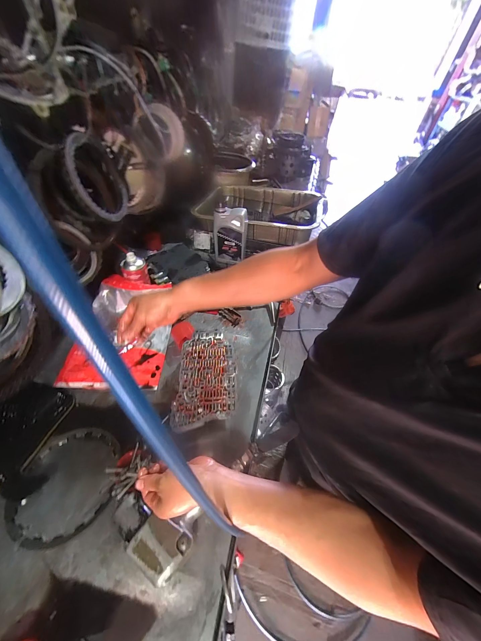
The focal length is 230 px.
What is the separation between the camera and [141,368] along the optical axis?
618mm

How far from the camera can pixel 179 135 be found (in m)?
0.651

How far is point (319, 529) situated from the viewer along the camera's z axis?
28.3 centimetres

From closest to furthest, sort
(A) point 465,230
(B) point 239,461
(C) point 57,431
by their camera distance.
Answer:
(A) point 465,230, (B) point 239,461, (C) point 57,431

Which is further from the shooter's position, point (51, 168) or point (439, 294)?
point (51, 168)

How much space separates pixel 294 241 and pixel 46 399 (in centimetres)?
86.8

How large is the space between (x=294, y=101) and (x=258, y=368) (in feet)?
8.445

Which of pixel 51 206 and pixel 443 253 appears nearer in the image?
pixel 443 253

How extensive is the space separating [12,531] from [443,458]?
0.654 m

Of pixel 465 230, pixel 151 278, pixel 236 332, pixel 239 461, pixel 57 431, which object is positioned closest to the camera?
pixel 465 230

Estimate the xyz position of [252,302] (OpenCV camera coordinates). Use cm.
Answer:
(2.2, -3.5, 45.3)

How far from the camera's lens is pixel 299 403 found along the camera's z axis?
399 mm

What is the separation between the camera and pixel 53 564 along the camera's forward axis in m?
0.384

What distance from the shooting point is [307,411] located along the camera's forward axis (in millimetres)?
376

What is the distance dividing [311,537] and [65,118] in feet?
2.896

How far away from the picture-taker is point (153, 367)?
0.623 metres

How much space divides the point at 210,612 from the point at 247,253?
901mm

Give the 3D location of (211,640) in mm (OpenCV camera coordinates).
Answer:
(-42, 464, 338)

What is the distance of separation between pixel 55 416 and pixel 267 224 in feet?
2.612

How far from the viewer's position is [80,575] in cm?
37.9

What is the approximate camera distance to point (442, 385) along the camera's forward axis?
190mm

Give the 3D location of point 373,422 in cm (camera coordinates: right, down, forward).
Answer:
(14.0, 10.7, 24.5)

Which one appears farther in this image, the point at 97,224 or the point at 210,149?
the point at 210,149
